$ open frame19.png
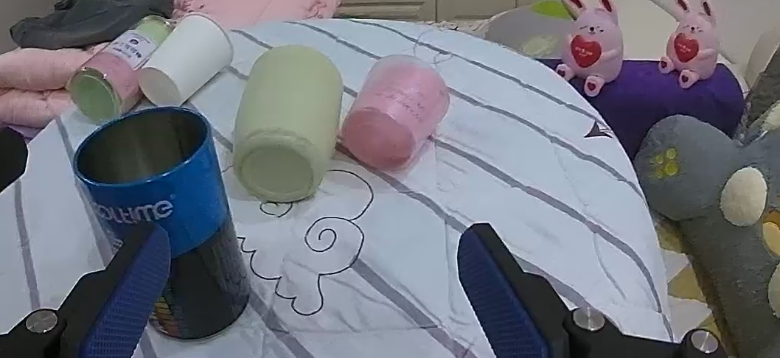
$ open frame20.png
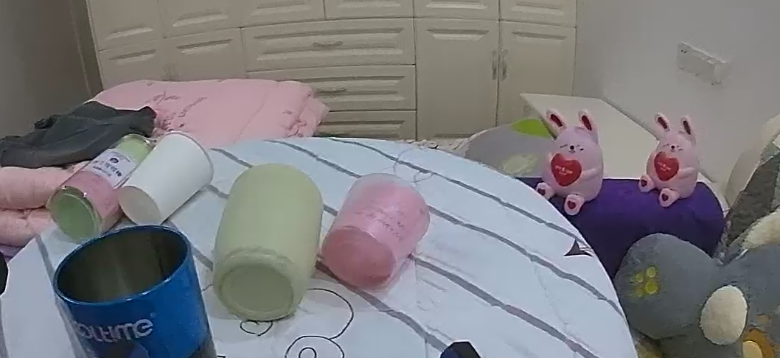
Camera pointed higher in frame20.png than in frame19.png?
Yes
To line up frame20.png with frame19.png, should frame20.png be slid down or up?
Up
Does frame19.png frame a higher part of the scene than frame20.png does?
No
